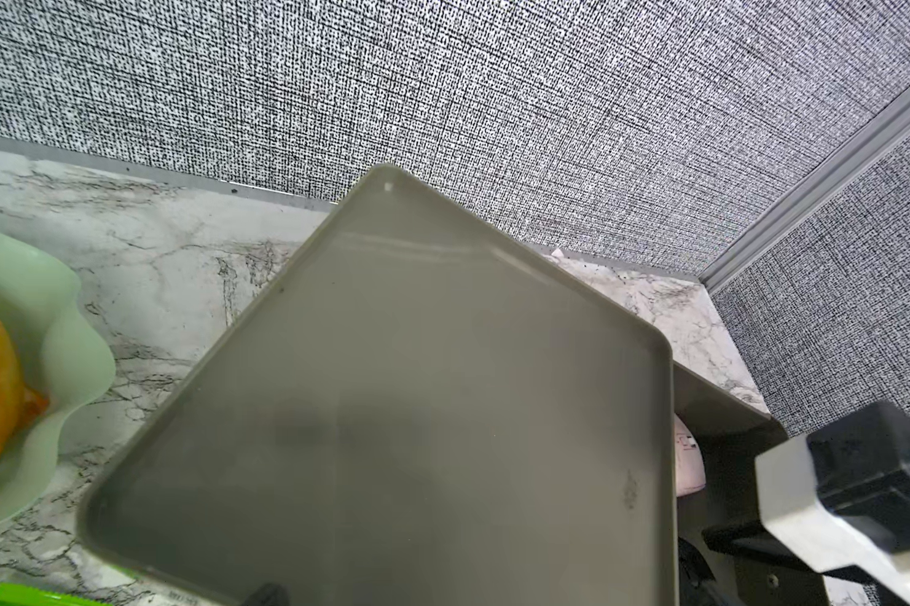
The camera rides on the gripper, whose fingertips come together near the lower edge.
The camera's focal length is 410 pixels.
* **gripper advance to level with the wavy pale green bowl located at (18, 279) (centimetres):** 20.0
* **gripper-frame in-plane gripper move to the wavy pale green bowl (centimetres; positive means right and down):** (-29.8, -1.4)
